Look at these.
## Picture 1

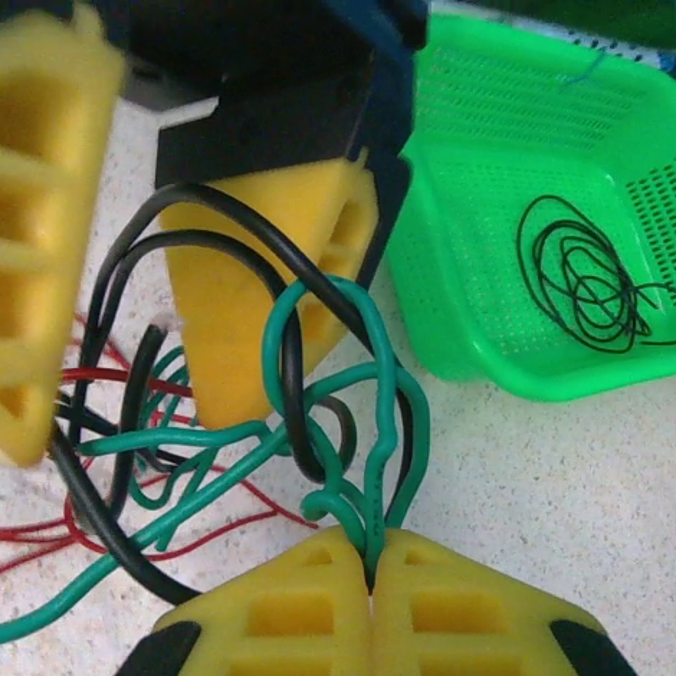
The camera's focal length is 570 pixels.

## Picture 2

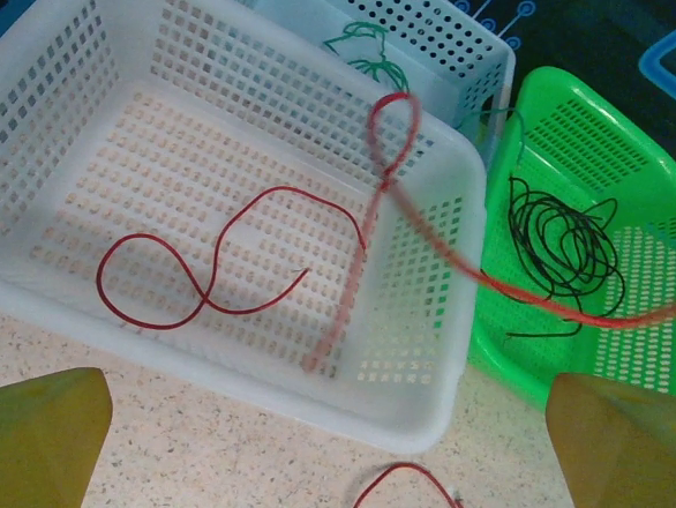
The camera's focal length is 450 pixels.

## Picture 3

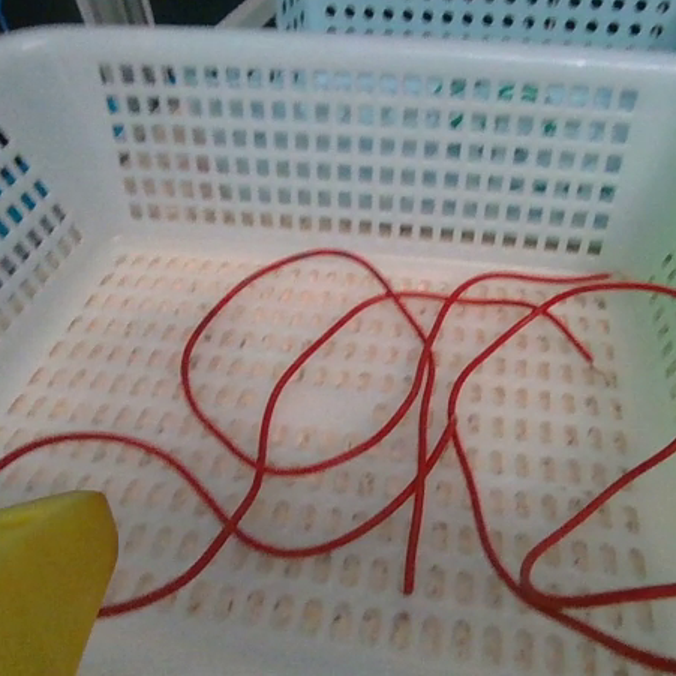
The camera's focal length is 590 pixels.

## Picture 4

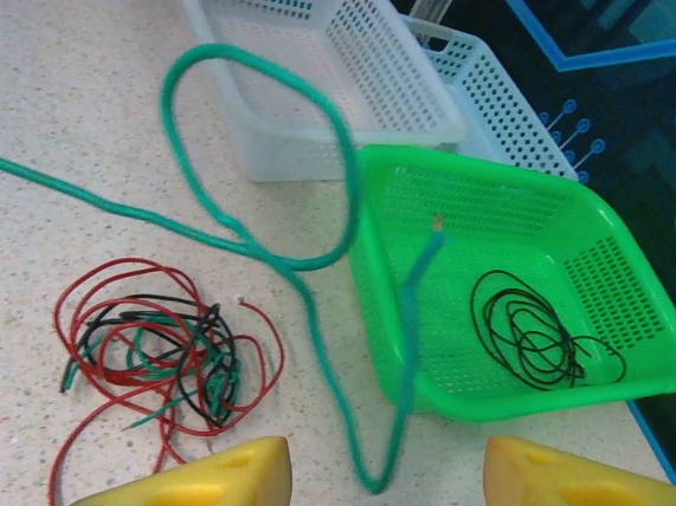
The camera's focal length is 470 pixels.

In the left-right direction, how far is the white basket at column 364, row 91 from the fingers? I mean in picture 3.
0.7 inches left.
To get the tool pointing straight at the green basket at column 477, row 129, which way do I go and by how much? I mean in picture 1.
Roughly 3.6 inches right and 1.2 inches up.
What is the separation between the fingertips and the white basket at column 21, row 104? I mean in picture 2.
That's about 11.6 inches.
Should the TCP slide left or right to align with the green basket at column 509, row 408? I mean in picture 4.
Pretty sure it's right.
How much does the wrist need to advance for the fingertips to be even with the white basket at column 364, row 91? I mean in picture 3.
Something like 8.5 inches.
